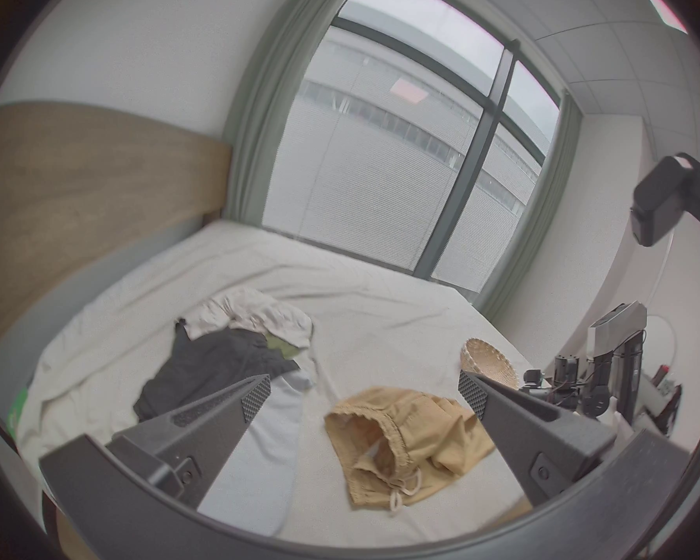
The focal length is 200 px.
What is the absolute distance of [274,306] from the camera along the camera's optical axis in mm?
585

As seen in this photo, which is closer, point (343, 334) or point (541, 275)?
point (343, 334)

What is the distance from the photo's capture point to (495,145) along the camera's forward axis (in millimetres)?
1224

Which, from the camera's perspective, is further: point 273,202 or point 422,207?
point 422,207

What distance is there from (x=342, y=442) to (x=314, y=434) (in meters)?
0.057

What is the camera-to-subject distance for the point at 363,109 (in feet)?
3.599

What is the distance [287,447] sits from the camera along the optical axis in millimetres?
296

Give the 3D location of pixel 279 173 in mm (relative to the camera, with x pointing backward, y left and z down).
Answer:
(-1205, 468, -701)

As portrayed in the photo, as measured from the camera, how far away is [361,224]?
1.448 m

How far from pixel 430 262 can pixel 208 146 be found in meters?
1.647

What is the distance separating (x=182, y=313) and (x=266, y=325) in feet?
0.779

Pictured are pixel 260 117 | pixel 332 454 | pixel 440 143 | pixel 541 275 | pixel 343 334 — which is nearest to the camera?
pixel 332 454

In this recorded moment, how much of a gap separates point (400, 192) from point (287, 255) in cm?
93.5

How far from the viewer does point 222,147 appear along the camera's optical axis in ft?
2.822

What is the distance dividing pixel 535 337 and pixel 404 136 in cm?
209.5

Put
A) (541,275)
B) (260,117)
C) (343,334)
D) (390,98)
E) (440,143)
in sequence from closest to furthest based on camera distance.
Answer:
1. (343,334)
2. (260,117)
3. (390,98)
4. (440,143)
5. (541,275)

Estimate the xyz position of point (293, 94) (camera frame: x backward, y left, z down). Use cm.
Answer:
(-88.9, 34.0, -106.7)

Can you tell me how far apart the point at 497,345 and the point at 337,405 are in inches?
41.12

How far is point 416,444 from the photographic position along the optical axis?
292 mm

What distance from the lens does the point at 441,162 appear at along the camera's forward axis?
1.330 metres

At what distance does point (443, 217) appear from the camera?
150.3 cm

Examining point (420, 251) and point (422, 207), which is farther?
point (420, 251)

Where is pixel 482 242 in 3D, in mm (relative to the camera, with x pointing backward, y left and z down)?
(-1580, -1182, -329)
